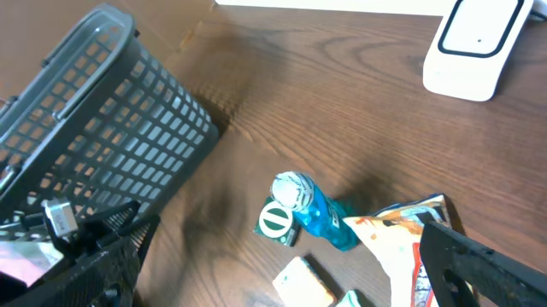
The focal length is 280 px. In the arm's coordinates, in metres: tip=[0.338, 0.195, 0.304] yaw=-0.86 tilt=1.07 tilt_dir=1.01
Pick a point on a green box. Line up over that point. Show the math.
Green box: at (278, 226)
Spot straight below the gripper: (396, 306)
Gap right in the image ≈ -0.142 m
Gap up in the image ≈ 0.111 m
Image right, in the arm's axes = (cos(yaw), sin(yaw)) = (cos(-0.86), sin(-0.86)) = (0.652, -0.758)
Image up, in the arm's axes = (-sin(yaw), cos(yaw)) = (0.758, 0.652)
Move = gap right × image right + gap up × image up = -0.142 × (0.652, -0.758) + 0.111 × (0.758, 0.652) = (-0.008, 0.180) m
New position = tip + move = (0.338, 0.195) + (-0.008, 0.180) = (0.330, 0.375) m
Length of the move = √((-0.008)² + 0.180²) = 0.180 m
Lined up before moving (within 0.02 m)? 0.180 ≥ 0.02, so no
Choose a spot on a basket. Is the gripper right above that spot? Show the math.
Basket: at (108, 132)
Spot straight below the gripper: (396, 306)
Gap right in the image ≈ -0.354 m
Gap up in the image ≈ 0.243 m
Image right, in the arm's axes = (cos(yaw), sin(yaw)) = (cos(-0.86), sin(-0.86)) = (0.652, -0.758)
Image up, in the arm's axes = (-sin(yaw), cos(yaw)) = (0.758, 0.652)
Move = gap right × image right + gap up × image up = -0.354 × (0.652, -0.758) + 0.243 × (0.758, 0.652) = (-0.047, 0.427) m
New position = tip + move = (0.338, 0.195) + (-0.047, 0.427) = (0.291, 0.622) m
Length of the move = √((-0.047)² + 0.427²) = 0.430 m
Lined up (within 0.02 m)? 0.430 ≥ 0.02, so no
